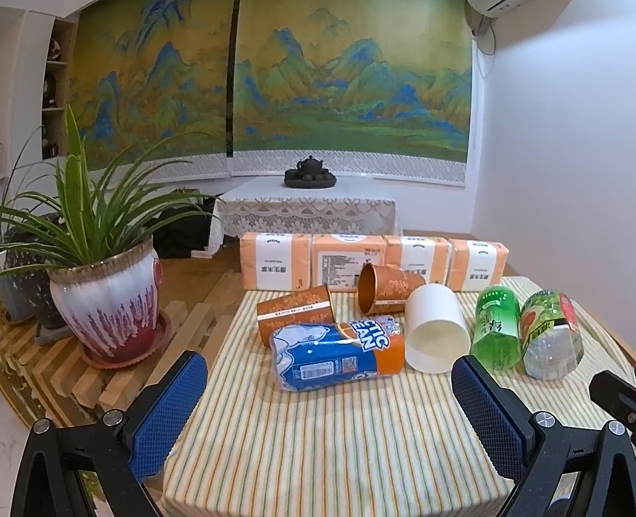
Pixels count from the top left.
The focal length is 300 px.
What distance is pixel (314, 73) from the camera at, in inches? Reply in plain English.

It's 60.5 in away.

Give the pixel coordinates of a blue-orange bottle cup.

(335, 355)

Say the depth of pixel (459, 65). (Unit: inches) Reply in plain English.

It's about 56.9 in away.

